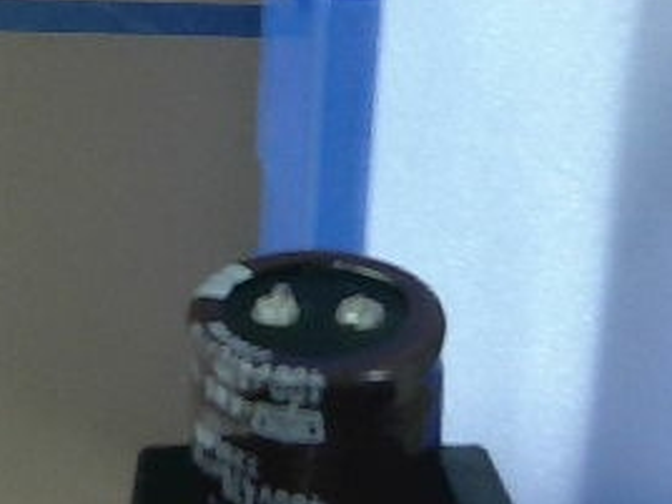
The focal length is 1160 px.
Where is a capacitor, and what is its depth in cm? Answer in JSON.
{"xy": [314, 369], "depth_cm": 12.8}
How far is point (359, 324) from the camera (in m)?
0.138
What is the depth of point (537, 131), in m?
0.336
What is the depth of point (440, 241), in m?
0.340
